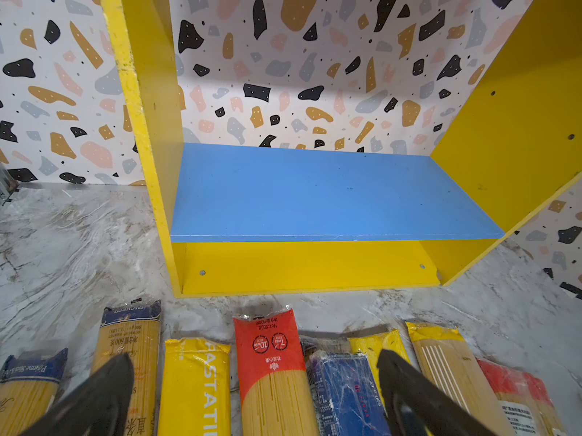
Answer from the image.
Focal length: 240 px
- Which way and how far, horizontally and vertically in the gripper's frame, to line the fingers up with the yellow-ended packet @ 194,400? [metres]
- 0.071 metres to the left / 0.208 metres down
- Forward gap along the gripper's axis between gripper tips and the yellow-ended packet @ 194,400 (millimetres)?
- about 112 millimetres
